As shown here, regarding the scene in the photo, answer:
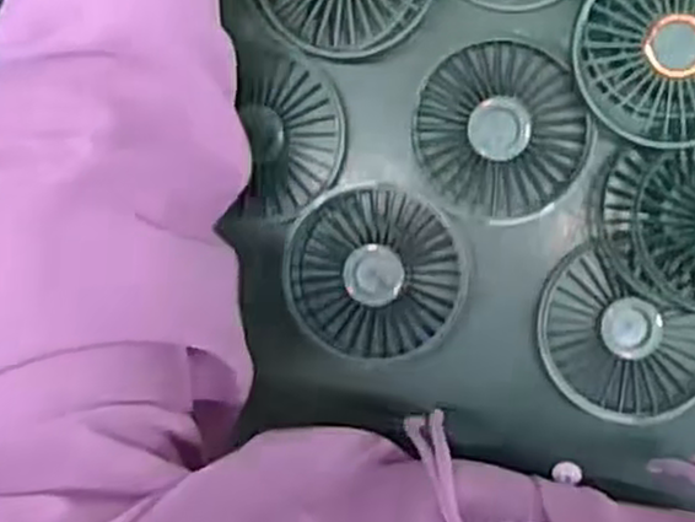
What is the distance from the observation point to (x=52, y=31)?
0.335m

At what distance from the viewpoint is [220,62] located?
393 millimetres

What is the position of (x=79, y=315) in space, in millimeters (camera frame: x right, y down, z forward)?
(-85, 17, 299)

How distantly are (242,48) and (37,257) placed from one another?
18.6 centimetres

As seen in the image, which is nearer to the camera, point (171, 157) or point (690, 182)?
point (171, 157)

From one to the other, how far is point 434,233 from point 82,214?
19.8 centimetres

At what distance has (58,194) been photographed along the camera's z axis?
12.32 inches

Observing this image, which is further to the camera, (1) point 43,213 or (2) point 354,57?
(2) point 354,57

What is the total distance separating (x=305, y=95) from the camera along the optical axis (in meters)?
0.462

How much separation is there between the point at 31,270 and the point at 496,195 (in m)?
0.238

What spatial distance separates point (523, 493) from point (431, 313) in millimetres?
120

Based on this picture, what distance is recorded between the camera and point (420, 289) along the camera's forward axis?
0.467m

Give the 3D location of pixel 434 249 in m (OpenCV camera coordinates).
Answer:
(0.043, -0.006, 0.465)

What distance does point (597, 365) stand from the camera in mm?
450

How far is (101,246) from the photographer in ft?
1.024

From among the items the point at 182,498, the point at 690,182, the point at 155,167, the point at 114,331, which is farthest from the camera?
the point at 690,182

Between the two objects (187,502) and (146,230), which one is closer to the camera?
(187,502)

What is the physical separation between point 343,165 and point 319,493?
0.193 meters

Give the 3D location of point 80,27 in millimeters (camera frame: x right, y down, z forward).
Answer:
(-96, -84, 338)

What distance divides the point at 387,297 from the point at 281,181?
82 millimetres

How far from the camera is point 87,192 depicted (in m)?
0.316

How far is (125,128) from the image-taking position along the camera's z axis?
33.5 centimetres

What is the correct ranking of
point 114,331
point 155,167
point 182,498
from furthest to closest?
point 155,167 > point 114,331 > point 182,498
